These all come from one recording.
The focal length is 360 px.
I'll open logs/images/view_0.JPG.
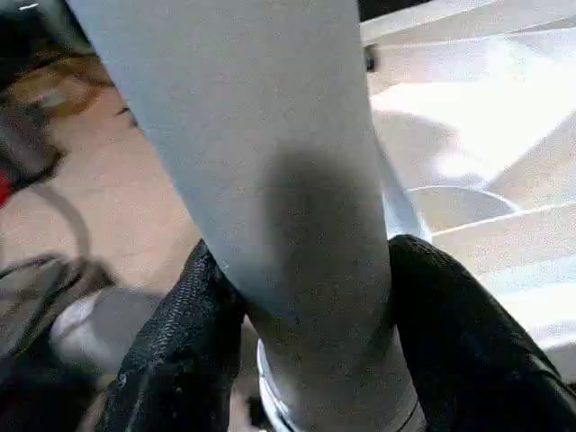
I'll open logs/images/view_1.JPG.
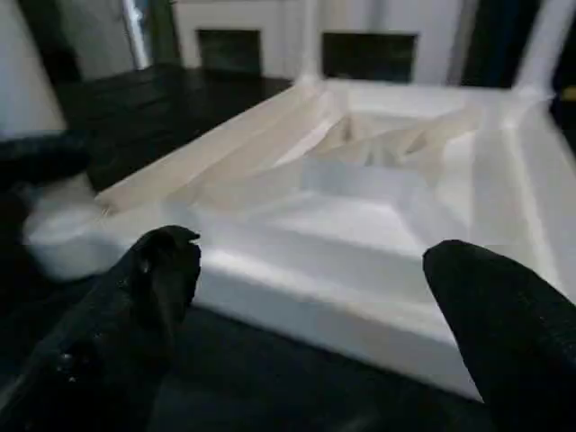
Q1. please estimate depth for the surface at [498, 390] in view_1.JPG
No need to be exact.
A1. 3 inches

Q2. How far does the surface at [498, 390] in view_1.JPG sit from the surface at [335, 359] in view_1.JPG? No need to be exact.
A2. 5 inches

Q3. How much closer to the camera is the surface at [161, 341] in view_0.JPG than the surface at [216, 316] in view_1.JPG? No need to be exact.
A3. 6 inches

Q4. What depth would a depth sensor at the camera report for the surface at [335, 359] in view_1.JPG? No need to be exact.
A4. 8 inches

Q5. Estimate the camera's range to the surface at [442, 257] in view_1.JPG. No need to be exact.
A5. 3 inches

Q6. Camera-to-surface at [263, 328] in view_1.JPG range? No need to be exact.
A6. 8 inches

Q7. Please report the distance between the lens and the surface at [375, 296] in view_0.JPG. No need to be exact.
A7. 3 inches

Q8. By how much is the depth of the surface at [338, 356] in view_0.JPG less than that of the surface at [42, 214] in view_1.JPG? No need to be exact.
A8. 6 inches

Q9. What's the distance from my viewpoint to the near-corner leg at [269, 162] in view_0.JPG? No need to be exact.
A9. 2 inches

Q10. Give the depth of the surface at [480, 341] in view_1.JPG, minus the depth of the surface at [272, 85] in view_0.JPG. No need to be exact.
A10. 1 inch

